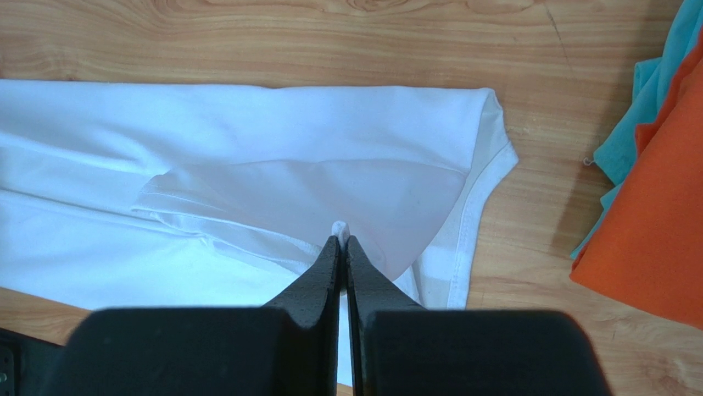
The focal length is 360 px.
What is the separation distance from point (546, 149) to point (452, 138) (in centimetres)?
6.6

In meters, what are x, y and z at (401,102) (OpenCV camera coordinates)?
(0.040, -0.070, 0.262)

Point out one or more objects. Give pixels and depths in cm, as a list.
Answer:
- teal cloth (617, 153): 22.7 cm

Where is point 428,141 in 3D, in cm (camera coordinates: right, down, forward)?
(5.9, -4.0, 25.9)

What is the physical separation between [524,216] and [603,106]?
8.9 centimetres

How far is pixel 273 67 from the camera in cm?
28.6

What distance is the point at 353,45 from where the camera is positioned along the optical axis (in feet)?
0.884

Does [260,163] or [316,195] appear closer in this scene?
[316,195]

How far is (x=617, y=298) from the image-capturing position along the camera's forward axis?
0.212 meters

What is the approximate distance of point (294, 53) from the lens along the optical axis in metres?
0.281

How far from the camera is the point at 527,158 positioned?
25.1 centimetres

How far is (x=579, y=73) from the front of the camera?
0.237 metres

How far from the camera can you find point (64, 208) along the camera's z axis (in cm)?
35.5

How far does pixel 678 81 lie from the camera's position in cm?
19.7

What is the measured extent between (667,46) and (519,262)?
0.521 ft

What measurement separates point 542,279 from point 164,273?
0.329m

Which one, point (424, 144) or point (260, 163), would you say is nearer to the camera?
point (424, 144)

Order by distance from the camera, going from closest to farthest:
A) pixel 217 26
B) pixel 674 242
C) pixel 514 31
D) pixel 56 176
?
pixel 674 242 → pixel 514 31 → pixel 217 26 → pixel 56 176
